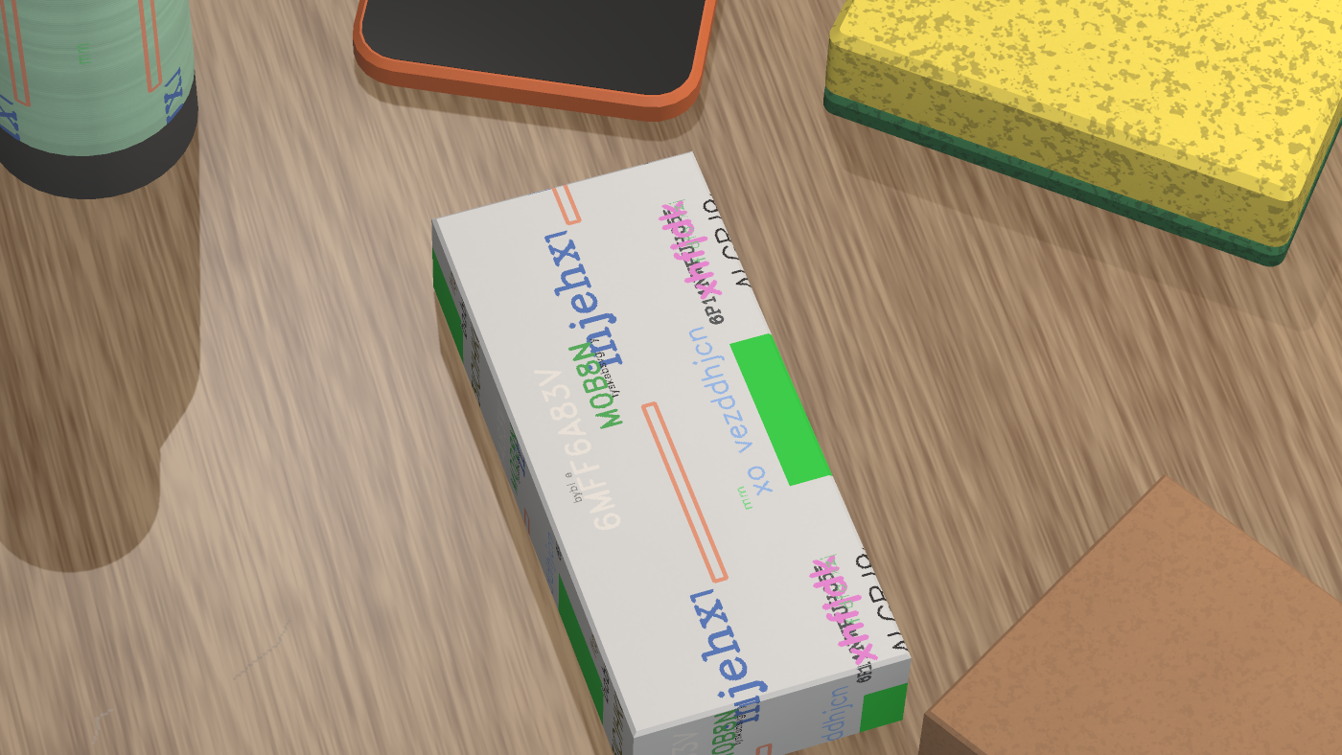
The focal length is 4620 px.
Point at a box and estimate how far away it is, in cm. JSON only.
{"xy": [667, 469], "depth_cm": 88.7}
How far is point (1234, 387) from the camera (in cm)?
93.2
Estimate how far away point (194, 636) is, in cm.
89.3
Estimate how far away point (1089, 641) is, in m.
0.871
